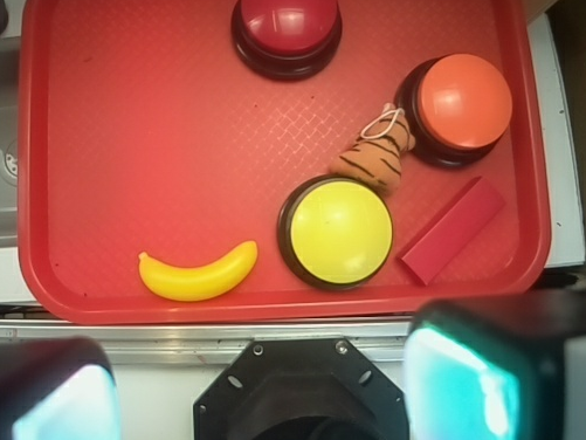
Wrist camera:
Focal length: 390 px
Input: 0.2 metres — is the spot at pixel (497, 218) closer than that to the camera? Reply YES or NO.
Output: NO
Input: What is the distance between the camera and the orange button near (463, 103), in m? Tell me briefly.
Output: Estimated at 0.280 metres.
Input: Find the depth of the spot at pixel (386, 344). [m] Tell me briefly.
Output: About 0.295 metres from the camera.
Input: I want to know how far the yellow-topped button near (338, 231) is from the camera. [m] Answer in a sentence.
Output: It's 0.267 metres away.
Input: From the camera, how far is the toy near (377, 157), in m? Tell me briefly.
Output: About 0.269 metres from the camera.
